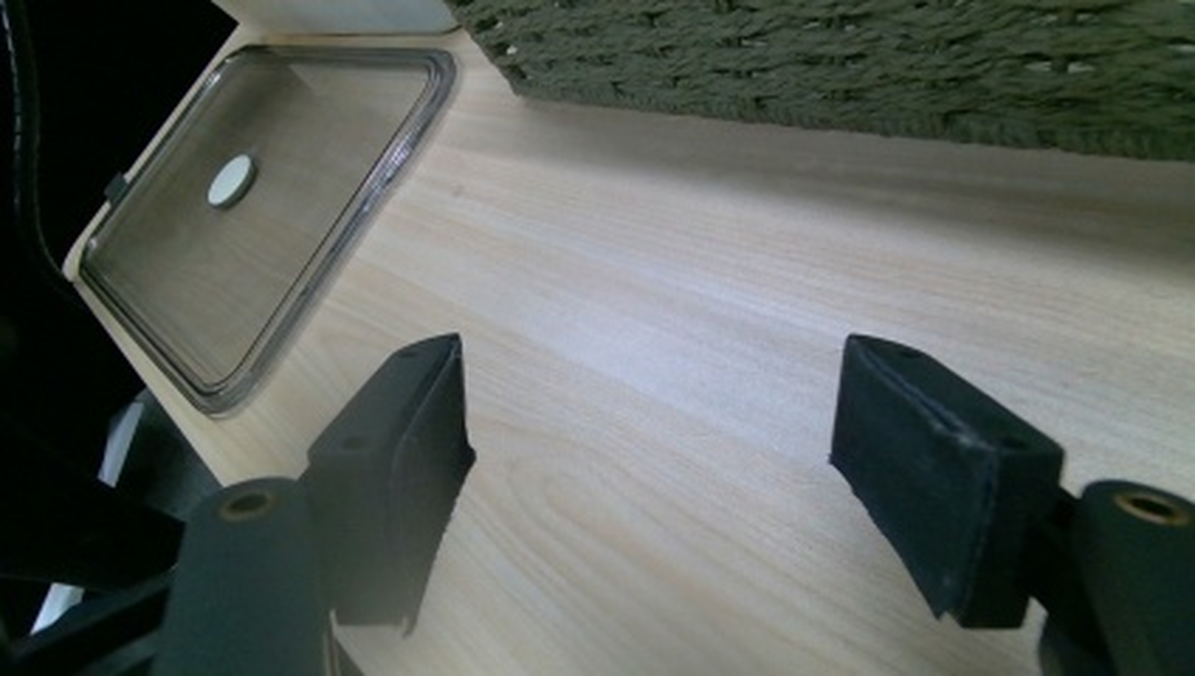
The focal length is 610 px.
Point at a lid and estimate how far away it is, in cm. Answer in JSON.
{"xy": [229, 226], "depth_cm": 34.6}
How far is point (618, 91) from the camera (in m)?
0.21
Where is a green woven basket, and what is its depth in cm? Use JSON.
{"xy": [1027, 74], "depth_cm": 12.7}
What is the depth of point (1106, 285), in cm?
12.4
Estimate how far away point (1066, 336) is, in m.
0.12
